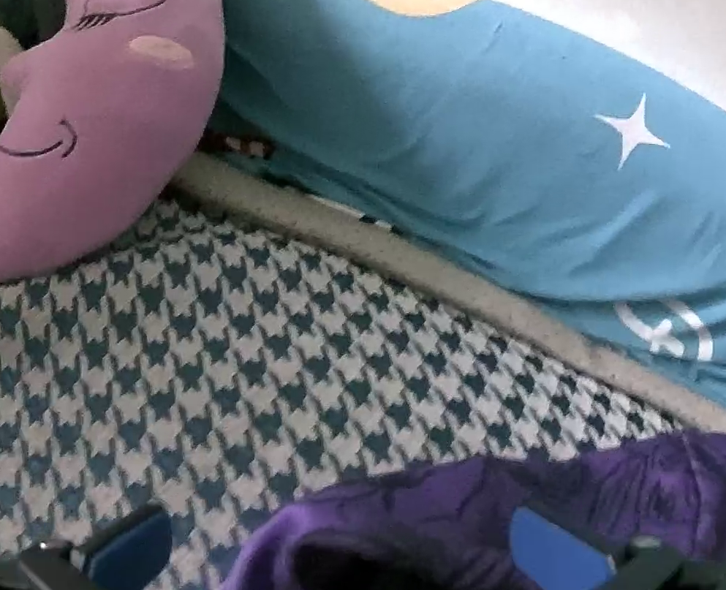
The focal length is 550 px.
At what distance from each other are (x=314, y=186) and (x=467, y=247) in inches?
4.54

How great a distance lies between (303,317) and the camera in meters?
0.31

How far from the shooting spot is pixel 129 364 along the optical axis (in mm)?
263

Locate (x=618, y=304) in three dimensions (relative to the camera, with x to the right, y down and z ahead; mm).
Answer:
(167, 2, 330)

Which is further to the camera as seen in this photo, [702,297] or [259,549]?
[702,297]

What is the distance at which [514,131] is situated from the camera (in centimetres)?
32.9

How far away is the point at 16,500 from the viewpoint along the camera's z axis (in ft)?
0.65

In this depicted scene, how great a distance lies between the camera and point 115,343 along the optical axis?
26.7 cm

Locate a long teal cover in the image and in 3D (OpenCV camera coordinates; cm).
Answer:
(482, 120), at (7.7, -11.4, 33.4)

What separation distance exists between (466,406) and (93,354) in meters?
0.20

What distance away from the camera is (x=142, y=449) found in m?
0.23

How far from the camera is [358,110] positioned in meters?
0.36

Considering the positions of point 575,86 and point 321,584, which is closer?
point 321,584

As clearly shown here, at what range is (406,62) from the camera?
341 mm

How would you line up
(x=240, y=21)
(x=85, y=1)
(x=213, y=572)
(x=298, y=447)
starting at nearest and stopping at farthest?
(x=213, y=572), (x=298, y=447), (x=85, y=1), (x=240, y=21)

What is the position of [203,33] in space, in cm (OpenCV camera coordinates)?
(-9.6, -16.6, 30.0)

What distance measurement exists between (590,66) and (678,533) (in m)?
0.28

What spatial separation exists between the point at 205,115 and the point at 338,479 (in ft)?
0.75
